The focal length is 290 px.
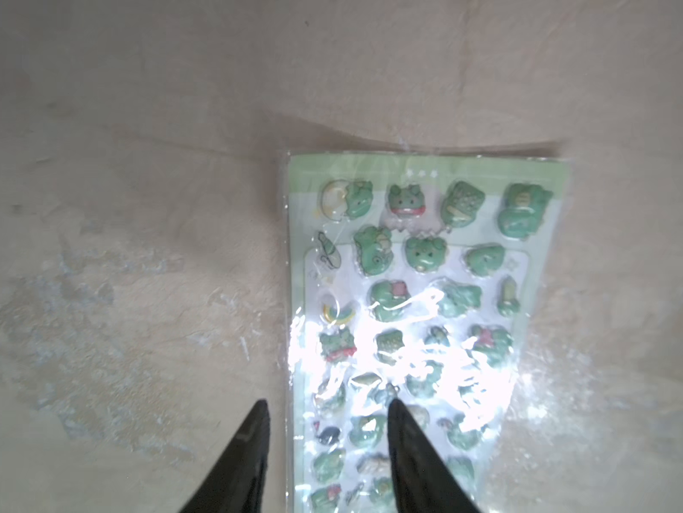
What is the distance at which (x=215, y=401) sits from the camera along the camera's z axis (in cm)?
14.0

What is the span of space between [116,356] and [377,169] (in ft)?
0.466

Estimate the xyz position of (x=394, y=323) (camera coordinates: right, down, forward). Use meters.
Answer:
(0.022, 0.026, 0.120)

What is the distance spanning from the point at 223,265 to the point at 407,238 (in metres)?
0.073

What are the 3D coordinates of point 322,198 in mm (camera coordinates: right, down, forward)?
(-7, -20, 103)

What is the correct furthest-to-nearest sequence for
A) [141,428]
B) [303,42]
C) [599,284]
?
[141,428]
[599,284]
[303,42]

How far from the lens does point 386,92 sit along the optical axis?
0.092 metres

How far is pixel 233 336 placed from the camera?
0.126m

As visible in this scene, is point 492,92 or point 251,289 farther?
point 251,289

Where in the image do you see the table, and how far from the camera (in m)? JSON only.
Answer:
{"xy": [111, 221], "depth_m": 0.109}

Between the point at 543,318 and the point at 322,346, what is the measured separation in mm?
91

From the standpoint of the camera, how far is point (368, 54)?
0.088m

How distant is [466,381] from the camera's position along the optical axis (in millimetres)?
130

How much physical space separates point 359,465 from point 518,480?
3.18 inches

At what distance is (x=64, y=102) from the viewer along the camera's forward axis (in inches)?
3.72

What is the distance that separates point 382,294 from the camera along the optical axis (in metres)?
0.116

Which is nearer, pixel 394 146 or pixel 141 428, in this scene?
pixel 394 146

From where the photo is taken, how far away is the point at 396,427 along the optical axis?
3.34 inches
